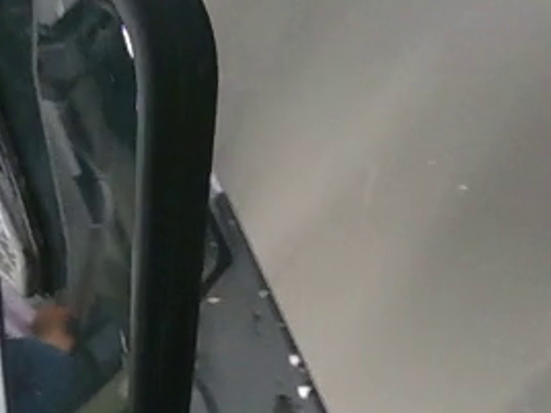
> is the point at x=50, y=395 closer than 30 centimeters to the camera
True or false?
true
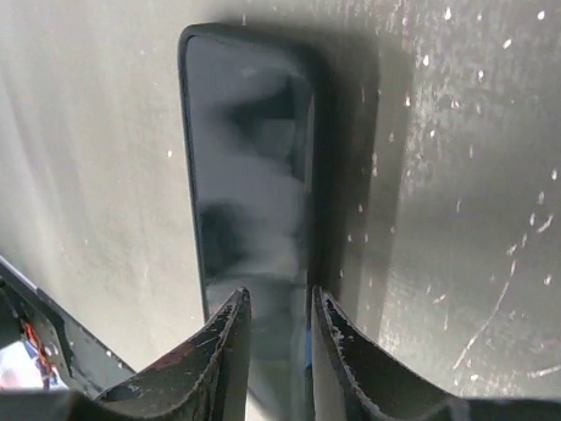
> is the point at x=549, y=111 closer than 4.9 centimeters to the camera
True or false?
false
